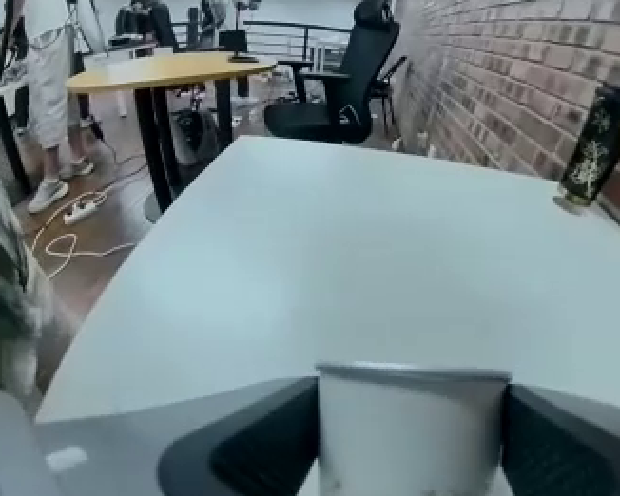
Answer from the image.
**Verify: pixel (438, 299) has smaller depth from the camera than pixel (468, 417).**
No

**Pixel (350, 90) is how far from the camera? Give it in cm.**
About 147.4 cm from the camera.

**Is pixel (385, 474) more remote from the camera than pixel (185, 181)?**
No

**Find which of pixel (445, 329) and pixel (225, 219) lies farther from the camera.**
Looks like pixel (225, 219).

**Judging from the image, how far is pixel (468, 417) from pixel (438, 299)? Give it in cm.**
13.9 cm

